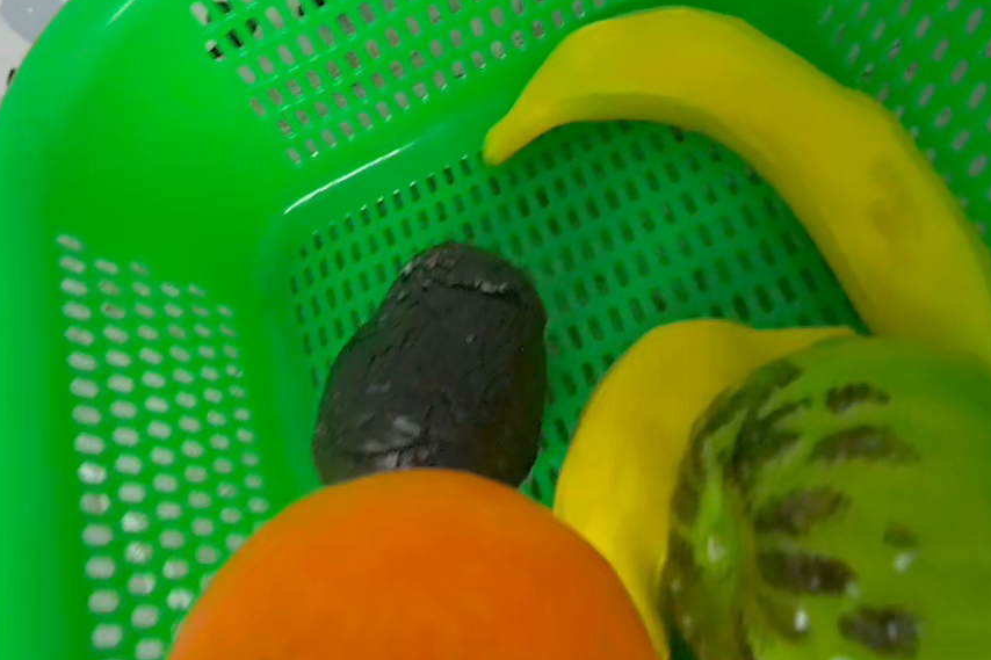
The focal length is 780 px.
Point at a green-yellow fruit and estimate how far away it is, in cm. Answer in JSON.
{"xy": [881, 552], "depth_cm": 12.7}
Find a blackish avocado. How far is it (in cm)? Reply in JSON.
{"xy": [433, 398], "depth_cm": 18.8}
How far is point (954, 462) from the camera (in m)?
0.128
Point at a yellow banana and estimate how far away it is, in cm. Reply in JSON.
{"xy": [688, 69], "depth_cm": 22.6}
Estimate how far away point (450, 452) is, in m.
0.186
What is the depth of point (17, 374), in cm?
19.1
